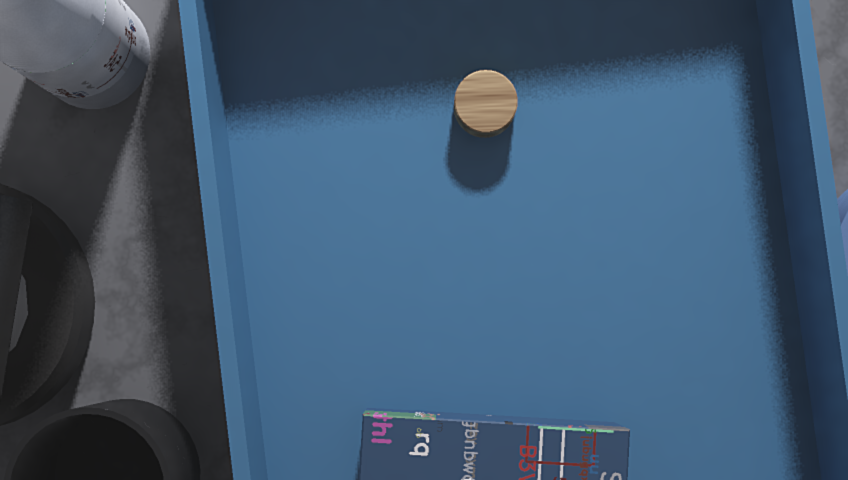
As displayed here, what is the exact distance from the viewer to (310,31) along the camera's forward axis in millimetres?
811

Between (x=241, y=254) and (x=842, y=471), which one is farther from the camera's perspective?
(x=241, y=254)

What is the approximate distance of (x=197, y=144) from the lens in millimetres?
735

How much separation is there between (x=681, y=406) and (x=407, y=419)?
0.155 m

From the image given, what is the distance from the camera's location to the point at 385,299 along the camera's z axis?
803 millimetres

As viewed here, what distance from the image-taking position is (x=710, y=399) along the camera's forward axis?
0.800 m

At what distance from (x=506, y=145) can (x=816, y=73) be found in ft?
0.536

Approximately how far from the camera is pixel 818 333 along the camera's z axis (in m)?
0.767

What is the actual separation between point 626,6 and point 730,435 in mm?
230

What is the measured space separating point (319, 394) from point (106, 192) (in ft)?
0.505

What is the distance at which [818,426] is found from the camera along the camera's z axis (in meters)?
0.790

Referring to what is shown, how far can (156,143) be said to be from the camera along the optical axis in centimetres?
81.1

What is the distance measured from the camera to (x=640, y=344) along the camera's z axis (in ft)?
2.629

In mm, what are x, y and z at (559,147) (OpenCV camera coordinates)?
(71, -48, 807)

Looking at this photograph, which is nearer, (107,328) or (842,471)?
(842,471)

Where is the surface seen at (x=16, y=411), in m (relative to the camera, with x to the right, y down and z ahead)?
(-0.203, 0.086, 0.769)

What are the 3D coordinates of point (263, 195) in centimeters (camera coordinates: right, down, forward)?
(-8.4, -2.3, 80.6)

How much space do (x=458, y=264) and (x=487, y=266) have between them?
1.5 centimetres

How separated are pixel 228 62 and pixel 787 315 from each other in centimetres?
32.0

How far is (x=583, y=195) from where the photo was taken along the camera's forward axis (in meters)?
0.806
